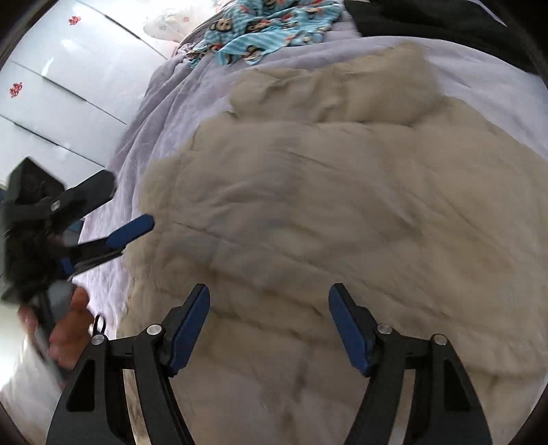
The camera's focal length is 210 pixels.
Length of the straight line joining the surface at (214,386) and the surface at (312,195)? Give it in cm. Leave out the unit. 19.5
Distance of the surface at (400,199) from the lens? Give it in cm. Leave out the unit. 14.1
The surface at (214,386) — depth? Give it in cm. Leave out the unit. 15.5
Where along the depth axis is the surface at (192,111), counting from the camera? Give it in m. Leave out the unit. 0.390
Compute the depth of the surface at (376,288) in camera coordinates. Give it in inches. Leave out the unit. 5.3
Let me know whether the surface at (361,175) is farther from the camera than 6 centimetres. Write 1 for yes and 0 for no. 1
